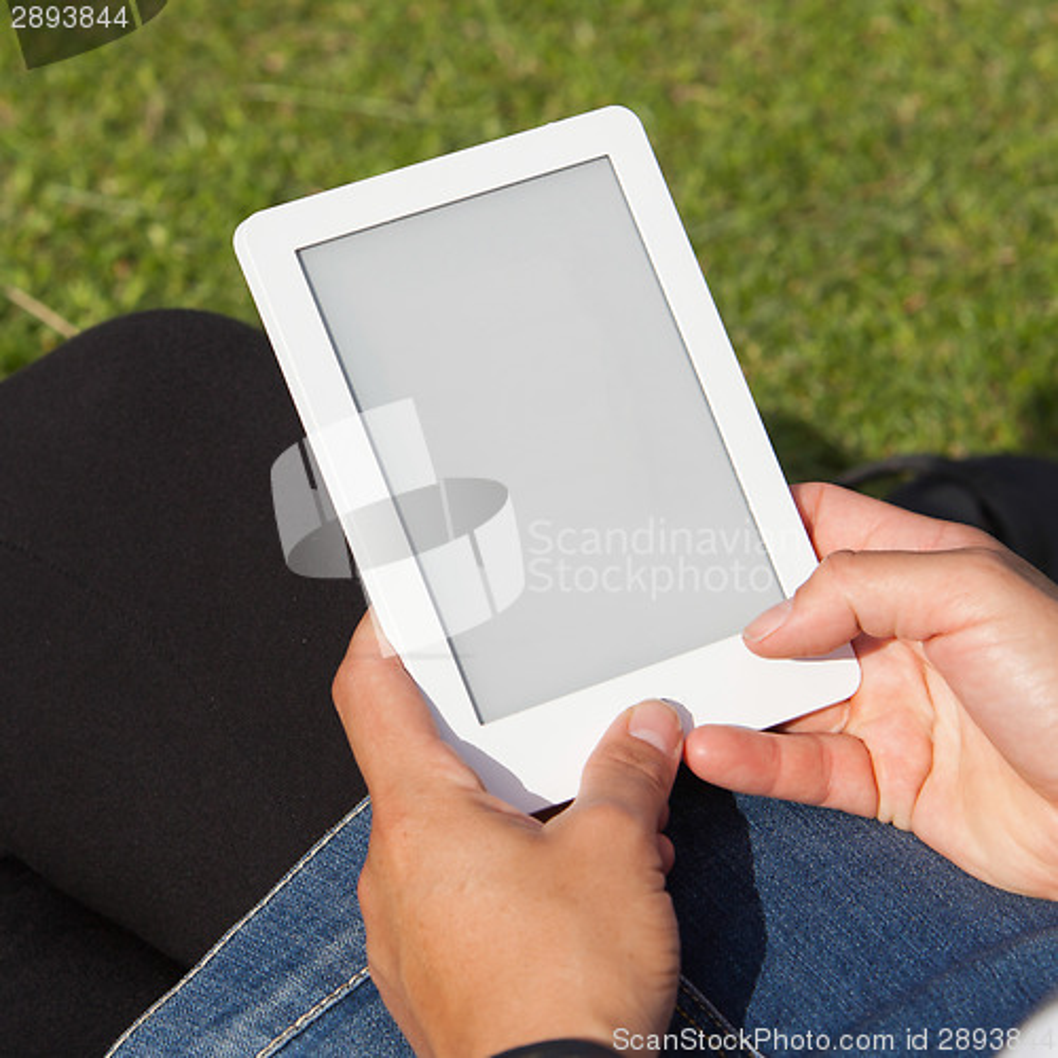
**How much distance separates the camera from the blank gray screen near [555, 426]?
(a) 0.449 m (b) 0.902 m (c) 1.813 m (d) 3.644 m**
(a) 0.449 m

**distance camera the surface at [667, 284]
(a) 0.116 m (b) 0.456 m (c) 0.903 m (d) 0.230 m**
(b) 0.456 m

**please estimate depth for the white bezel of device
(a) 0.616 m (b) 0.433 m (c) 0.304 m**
(b) 0.433 m

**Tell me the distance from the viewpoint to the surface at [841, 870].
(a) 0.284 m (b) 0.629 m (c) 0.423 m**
(c) 0.423 m

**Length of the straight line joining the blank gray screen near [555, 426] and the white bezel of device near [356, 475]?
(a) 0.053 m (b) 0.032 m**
(a) 0.053 m

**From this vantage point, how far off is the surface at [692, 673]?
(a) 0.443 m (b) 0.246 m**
(a) 0.443 m

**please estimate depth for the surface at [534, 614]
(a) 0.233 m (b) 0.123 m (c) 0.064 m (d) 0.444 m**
(d) 0.444 m

